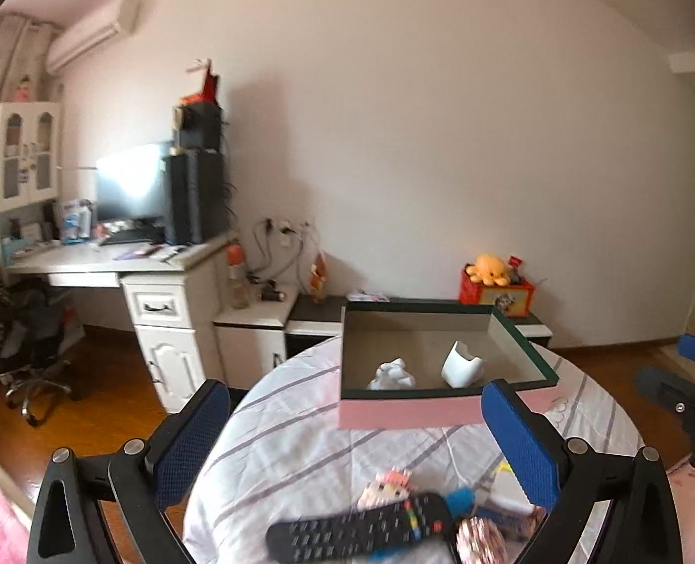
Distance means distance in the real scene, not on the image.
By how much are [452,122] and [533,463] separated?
4.783ft

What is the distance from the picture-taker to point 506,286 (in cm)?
123.8

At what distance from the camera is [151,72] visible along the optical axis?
3.635ft

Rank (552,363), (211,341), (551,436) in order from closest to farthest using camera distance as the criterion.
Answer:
(551,436), (552,363), (211,341)

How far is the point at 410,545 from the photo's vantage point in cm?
16.3

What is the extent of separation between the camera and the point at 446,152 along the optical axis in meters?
1.257

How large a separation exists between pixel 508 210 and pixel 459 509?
1445 millimetres

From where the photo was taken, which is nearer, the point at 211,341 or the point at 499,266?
the point at 211,341

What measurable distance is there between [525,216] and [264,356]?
1.400 m

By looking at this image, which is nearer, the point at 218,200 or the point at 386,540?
the point at 386,540

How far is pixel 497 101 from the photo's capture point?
115.9 cm

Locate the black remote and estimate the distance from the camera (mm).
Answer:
[360, 527], 182 mm

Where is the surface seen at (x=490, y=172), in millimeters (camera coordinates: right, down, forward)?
(677, -530, 1276)

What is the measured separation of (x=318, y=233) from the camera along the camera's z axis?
4.555 feet

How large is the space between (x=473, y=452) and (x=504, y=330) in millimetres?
251

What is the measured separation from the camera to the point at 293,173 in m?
1.300

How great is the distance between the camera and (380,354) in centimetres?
45.8

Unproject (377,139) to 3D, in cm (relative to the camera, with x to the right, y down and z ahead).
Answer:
(12.9, -63.4, 124.8)

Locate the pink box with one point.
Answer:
[439, 364]
